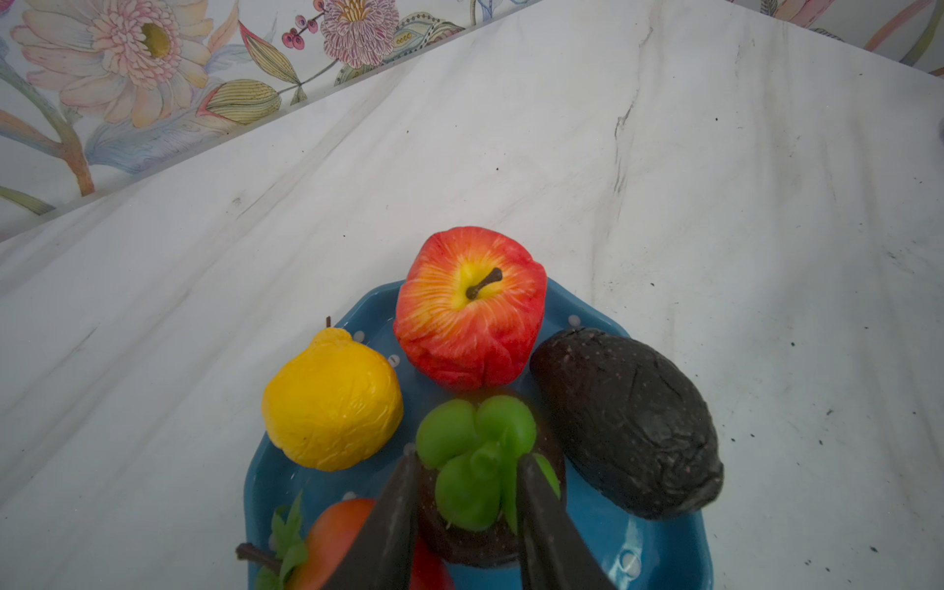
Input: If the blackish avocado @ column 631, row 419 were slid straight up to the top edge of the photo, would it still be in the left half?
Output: no
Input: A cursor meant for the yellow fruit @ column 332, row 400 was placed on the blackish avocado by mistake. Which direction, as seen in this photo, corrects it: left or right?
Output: left
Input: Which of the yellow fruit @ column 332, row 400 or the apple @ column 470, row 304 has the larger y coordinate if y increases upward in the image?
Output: the apple
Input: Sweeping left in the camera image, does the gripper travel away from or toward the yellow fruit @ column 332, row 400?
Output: toward
